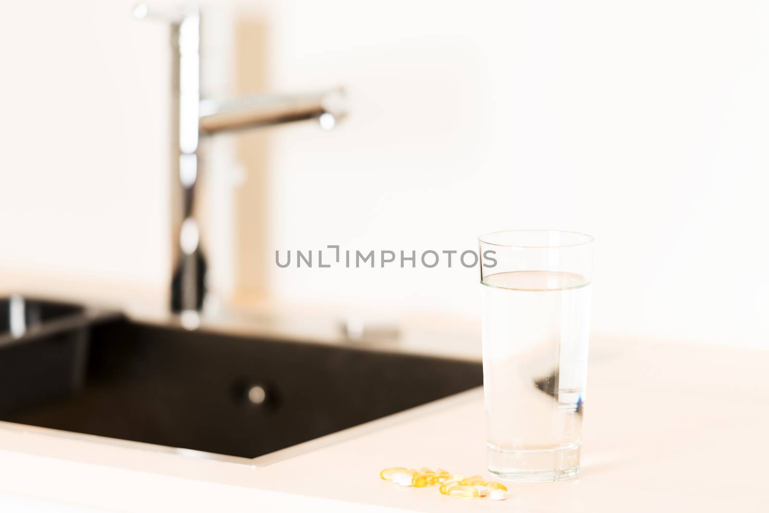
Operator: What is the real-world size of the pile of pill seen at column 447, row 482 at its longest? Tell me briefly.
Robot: Probably 0.076m.
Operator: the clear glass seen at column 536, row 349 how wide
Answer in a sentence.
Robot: It measures about 0.062m.
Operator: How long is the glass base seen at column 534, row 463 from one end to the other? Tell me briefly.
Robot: Approximately 0.054m.
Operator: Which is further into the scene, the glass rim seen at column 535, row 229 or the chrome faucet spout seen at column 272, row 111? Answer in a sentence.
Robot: I think the chrome faucet spout.
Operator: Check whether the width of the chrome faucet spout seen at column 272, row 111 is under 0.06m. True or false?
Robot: true
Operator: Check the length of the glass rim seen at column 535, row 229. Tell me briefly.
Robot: Somewhere around 0.071m.
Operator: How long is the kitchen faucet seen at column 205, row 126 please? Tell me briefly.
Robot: Roughly 0.276m at its longest.
